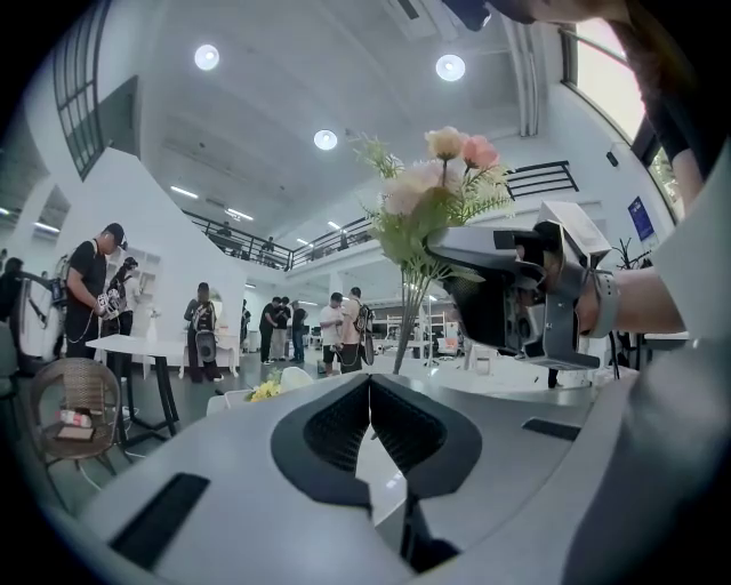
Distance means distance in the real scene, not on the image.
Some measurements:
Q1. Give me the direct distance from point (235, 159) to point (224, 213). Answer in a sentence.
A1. The distance from point (235, 159) to point (224, 213) is 235.5 centimetres.

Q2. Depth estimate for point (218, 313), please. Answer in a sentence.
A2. From the viewpoint of this photo, point (218, 313) is 249.2 centimetres away.

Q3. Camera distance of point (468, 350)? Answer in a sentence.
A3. Point (468, 350) has a depth from the camera of 398.8 centimetres.

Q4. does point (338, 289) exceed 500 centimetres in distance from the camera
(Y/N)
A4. N

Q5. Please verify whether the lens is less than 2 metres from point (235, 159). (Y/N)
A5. N

